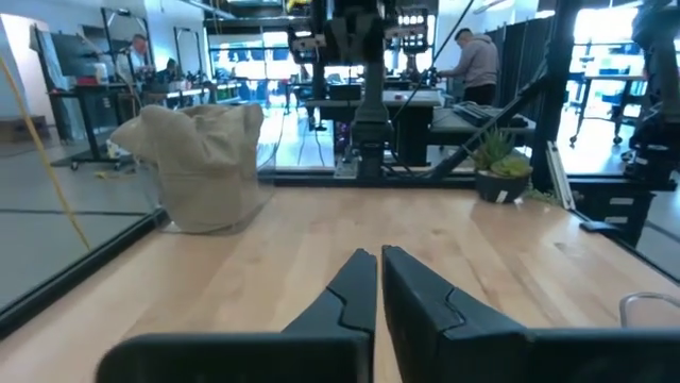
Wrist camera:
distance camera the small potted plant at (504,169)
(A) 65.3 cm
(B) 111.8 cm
(A)
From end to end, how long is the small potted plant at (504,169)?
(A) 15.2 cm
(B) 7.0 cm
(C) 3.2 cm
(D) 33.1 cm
(A)
